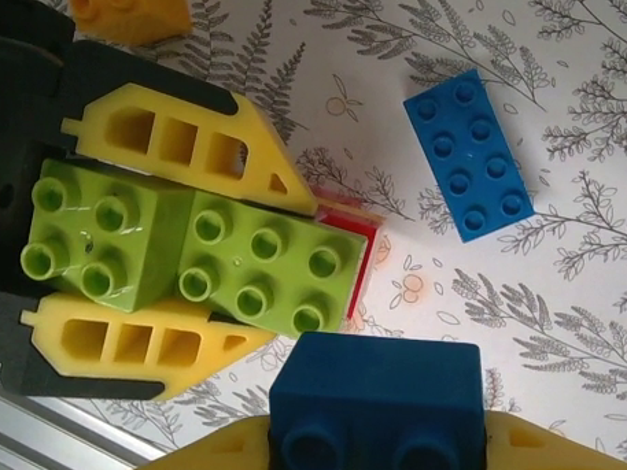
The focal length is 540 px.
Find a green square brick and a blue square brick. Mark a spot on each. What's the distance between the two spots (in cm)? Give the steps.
Green square brick: pixel (106, 240), depth ≈ 12.8 cm
Blue square brick: pixel (377, 433), depth ≈ 7.6 cm
Gap across the image ≈ 7.0 cm
Depth gap = 12.8 - 7.6 = 5.2 cm
Straight-line distance = √(gap across the image² + depth gap²) = √(7.0² + 5.2²) = 8.7 cm
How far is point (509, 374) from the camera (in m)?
0.250
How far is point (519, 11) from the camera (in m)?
0.220
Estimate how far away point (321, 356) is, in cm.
8.7
